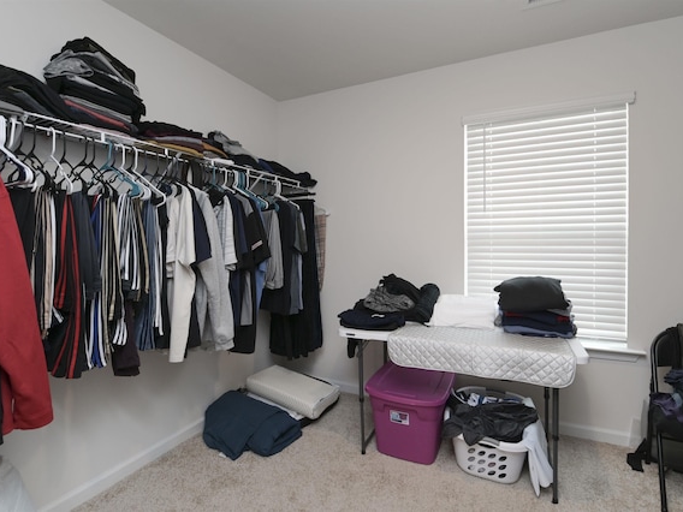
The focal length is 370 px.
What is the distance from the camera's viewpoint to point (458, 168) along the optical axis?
257 centimetres

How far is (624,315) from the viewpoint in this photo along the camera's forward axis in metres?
2.25

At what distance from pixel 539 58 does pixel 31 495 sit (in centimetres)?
355

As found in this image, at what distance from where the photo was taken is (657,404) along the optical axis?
6.08 ft

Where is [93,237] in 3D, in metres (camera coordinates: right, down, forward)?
(-0.98, -0.07, 1.41)

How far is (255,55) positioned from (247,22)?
1.21ft

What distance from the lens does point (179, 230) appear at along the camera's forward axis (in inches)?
66.8

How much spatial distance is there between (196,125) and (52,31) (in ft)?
2.78

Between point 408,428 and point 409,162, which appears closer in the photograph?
point 408,428

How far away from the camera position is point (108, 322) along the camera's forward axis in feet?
4.84

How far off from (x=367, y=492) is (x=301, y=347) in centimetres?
118

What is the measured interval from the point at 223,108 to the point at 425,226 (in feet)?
5.48

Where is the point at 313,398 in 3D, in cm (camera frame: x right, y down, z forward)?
(-20, 97, 250)

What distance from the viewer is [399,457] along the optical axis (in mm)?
2119

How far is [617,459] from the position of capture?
6.88 feet

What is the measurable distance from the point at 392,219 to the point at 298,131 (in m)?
1.13

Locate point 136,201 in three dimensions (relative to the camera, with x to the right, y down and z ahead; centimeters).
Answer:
(-91, -24, 161)

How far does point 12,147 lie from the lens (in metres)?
1.29

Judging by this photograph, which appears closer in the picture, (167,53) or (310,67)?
(167,53)

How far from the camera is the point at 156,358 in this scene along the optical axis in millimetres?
2105
